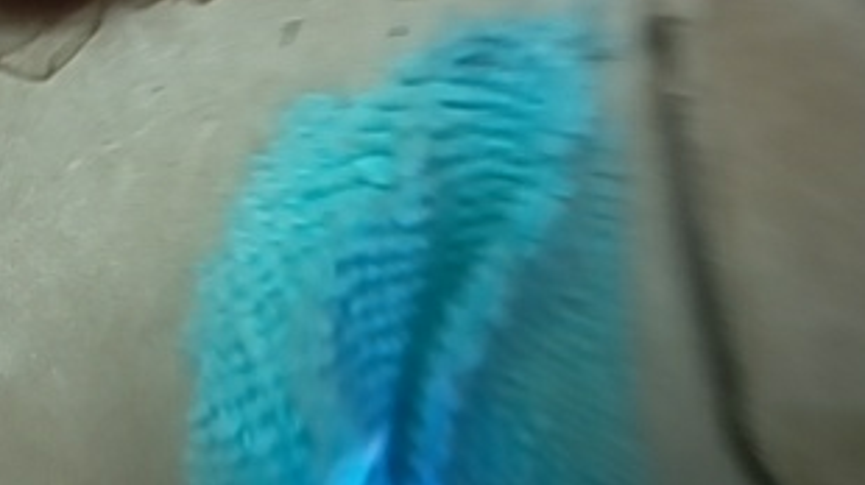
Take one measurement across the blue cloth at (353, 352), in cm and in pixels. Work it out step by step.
Actual span ≈ 4.9 cm
Opposite edges: (193, 365), (627, 331)
Apparent span = √((627 − 193)² + (365 − 331)²) = 435 px
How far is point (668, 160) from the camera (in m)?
0.11
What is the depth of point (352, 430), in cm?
9.4
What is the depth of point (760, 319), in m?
0.10
